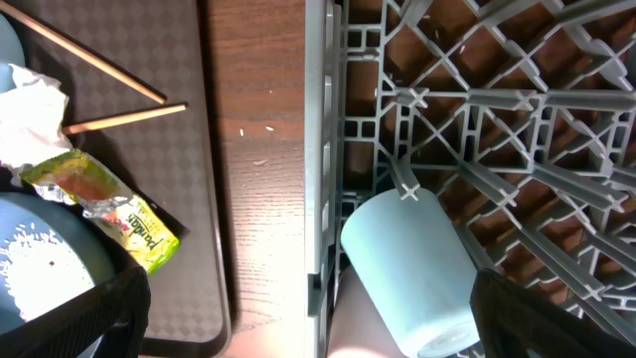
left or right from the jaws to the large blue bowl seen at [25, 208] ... Left
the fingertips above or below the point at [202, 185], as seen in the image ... Below
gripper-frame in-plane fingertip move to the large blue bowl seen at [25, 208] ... 28 centimetres to the left; 8 centimetres down
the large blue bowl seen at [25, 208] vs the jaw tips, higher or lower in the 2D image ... Higher
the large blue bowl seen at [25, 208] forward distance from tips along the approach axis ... 19 centimetres
